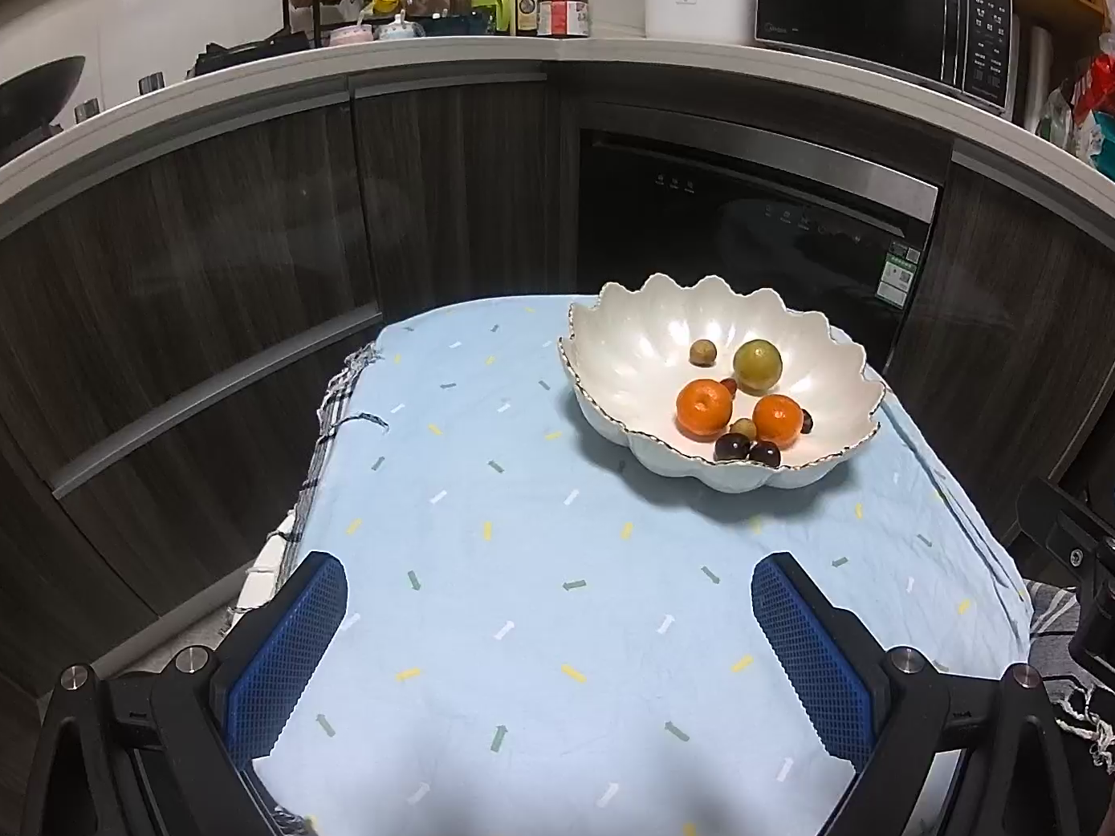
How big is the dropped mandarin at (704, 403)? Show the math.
Actual size ≈ 4.8 cm
Edge pixels: (704, 379), (704, 438)
Size in pixels = 438 - 379 = 59 px
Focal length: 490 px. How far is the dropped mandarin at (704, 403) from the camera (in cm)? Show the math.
Depth = focal length × actual size / size in pixels = 490 × 4.8 / 59 = 39.9 cm
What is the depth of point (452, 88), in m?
0.600
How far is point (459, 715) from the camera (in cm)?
22.7
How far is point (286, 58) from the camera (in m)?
0.401
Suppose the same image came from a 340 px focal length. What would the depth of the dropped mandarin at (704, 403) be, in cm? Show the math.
Depth = focal length × actual size / size in pixels = 340 × 4.8 / 59 = 27.7 cm
